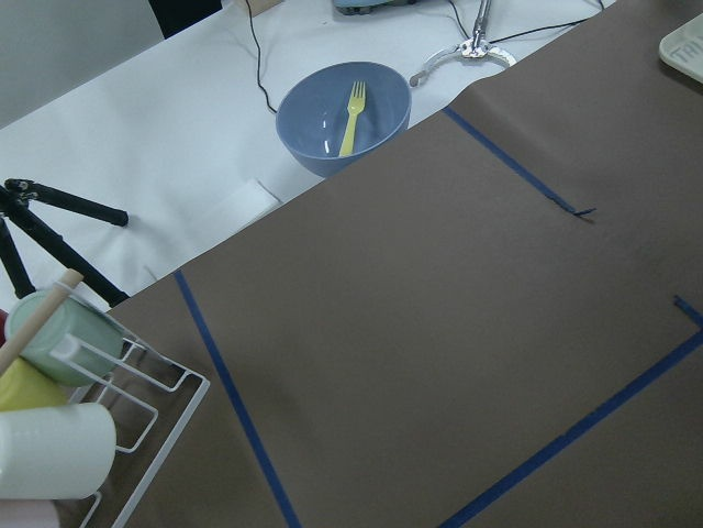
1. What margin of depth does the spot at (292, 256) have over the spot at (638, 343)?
It's 12.6 cm farther away.
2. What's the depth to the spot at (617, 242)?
About 51.9 cm from the camera.
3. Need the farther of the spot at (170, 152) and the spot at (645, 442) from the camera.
It's the spot at (170, 152).
